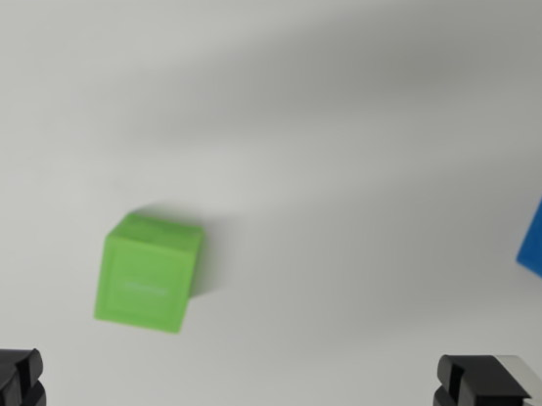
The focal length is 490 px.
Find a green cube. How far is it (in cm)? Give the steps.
Position in the image: (150, 252)
Endpoints: (102, 263), (190, 281)
Span in pixels = √((190 - 102)² + (281 - 263)²) = 90 px
True span ≈ 5.1 cm
Distance = focal length · true span / span in pixels = 490 · 5.1 / 90 = 27.8 cm
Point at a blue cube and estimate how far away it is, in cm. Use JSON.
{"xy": [537, 254], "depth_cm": 32.7}
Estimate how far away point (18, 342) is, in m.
0.367
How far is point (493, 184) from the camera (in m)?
0.334
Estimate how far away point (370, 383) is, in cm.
37.4
